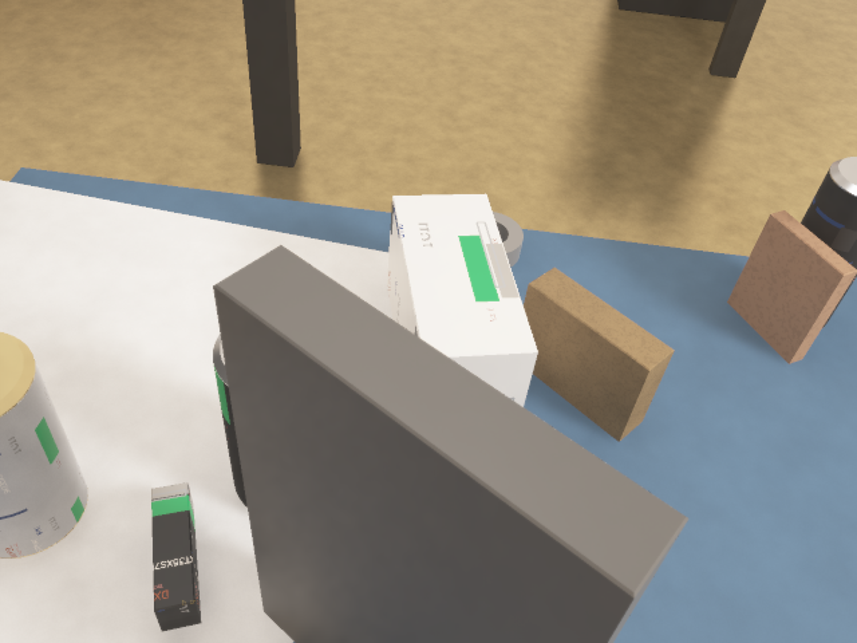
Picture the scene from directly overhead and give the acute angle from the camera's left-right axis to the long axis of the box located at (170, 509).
75°
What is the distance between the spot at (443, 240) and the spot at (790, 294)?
26.3 cm
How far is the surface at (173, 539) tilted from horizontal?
0°
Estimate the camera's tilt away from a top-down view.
45°
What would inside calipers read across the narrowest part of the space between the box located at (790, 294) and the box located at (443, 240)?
20.6 cm
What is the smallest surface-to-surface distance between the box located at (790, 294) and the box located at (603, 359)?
14.0 cm
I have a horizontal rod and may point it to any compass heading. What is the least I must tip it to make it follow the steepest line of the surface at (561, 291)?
0°
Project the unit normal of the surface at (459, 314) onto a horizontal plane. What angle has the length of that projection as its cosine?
90°
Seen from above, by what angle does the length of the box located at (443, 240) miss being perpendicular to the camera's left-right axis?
13°
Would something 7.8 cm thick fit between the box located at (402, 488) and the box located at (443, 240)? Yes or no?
Yes
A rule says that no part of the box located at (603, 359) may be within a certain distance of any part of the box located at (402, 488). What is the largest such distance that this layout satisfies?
20.8 cm
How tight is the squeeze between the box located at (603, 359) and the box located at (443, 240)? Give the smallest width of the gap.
1.4 cm
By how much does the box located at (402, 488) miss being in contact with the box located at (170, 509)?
3.3 cm
